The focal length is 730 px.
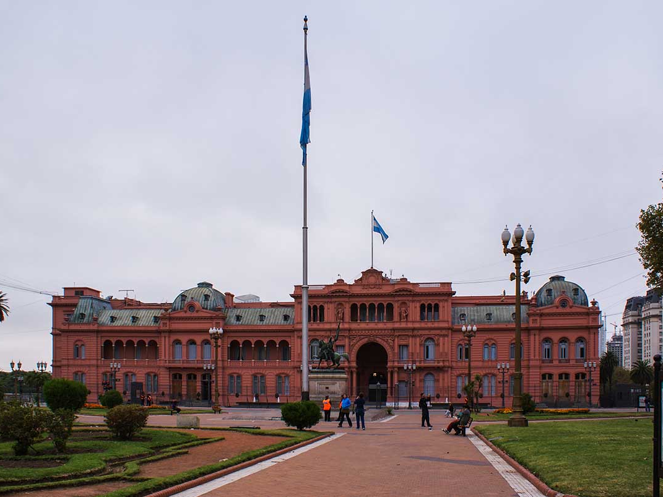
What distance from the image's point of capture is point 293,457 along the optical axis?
22.4 m

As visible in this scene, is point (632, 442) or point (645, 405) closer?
point (632, 442)

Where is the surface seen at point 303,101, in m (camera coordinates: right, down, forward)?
(-1.54, -8.16, 40.43)

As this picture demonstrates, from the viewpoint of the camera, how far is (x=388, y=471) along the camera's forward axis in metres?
19.5

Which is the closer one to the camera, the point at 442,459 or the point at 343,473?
the point at 343,473

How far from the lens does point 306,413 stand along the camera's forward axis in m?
32.2

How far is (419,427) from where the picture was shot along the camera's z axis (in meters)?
39.2

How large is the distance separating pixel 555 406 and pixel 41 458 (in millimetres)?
68554

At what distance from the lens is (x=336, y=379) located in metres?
54.4

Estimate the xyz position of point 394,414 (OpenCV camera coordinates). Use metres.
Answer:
(4.88, 13.00, 57.04)

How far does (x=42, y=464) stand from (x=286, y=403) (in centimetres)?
1516

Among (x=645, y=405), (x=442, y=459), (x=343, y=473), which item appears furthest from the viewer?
(x=645, y=405)

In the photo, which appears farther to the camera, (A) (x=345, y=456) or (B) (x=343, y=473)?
(A) (x=345, y=456)

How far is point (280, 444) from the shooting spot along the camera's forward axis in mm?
25206

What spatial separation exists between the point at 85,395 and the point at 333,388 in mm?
17522

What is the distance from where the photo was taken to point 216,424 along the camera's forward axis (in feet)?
133

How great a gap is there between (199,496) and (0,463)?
7.00 metres

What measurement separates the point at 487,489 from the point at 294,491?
4.33 m

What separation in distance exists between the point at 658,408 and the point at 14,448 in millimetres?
16937

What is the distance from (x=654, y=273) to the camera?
4030cm

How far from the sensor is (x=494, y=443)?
2710 centimetres

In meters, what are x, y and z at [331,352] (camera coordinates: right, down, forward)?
(0.00, 7.86, 55.19)

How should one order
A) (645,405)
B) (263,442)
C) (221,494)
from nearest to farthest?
1. (221,494)
2. (263,442)
3. (645,405)
